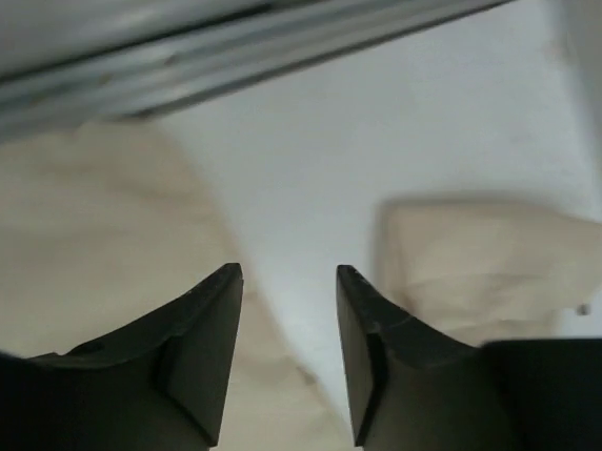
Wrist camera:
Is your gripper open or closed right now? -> My gripper is open.
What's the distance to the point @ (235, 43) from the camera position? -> Roughly 0.288m.
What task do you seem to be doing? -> Possibly handling beige cloth
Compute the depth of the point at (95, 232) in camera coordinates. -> Roughly 0.256m.
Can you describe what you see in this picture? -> Two dark gripper fingers are held over a pale surface with beige, fabric-like material on the left and right, and a blurry grey, metallic-looking band runs across the top left.
